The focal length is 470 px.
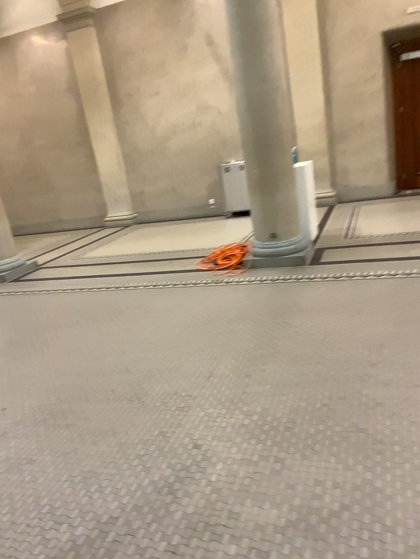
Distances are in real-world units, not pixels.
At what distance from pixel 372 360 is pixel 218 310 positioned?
1.61m

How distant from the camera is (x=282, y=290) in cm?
442

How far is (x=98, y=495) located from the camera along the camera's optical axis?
212 centimetres

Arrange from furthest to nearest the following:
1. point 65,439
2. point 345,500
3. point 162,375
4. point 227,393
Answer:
point 162,375
point 227,393
point 65,439
point 345,500

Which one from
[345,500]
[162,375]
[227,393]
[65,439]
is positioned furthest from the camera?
[162,375]

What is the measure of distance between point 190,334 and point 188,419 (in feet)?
4.06

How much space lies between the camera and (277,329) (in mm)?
3594

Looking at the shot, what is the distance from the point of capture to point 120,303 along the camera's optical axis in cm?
482

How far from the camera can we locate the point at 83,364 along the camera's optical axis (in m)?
3.52

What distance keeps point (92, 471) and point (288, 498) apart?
975 mm

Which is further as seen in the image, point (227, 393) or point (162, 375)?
point (162, 375)

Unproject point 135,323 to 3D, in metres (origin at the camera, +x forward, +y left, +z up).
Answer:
(4.22, 0.67, -0.45)

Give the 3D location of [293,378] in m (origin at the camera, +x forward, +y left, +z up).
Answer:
(2.87, -0.52, -0.65)

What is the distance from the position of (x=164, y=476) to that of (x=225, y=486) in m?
0.31

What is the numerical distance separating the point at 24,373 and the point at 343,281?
9.46 feet

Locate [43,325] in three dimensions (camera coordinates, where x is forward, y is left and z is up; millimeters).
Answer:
(4500, 1599, -504)

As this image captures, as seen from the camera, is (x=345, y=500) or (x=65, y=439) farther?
(x=65, y=439)

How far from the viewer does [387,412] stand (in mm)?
2379

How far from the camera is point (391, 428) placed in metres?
2.26

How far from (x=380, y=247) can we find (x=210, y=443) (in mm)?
3255

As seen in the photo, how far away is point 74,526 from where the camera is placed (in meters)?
1.96

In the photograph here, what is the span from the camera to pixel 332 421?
2.37 m
